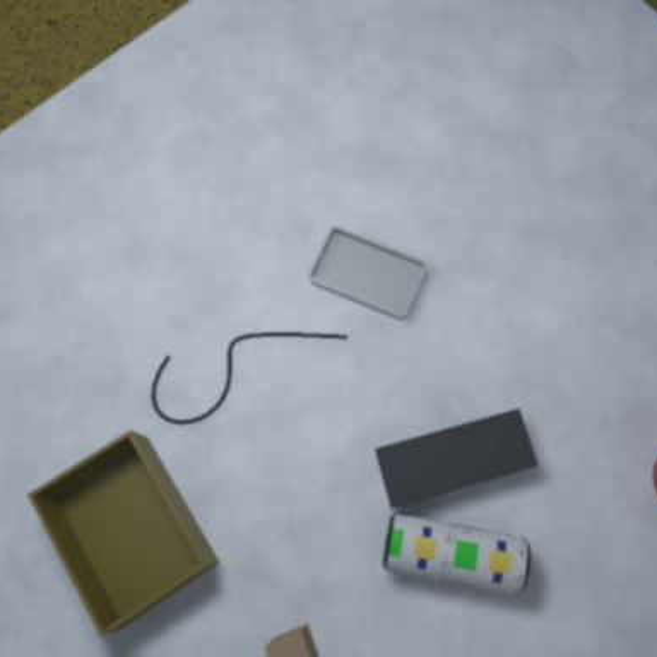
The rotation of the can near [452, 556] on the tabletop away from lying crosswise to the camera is 11°.
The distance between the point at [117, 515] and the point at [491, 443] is 37.8 cm.
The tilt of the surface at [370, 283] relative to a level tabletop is 0°.
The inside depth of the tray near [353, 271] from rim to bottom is 1.3 cm.
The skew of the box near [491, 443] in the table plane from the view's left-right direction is 14°.
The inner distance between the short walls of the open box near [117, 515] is 13.9 cm.
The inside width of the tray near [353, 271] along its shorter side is 6.2 cm.
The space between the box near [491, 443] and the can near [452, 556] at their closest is 0.6 cm.
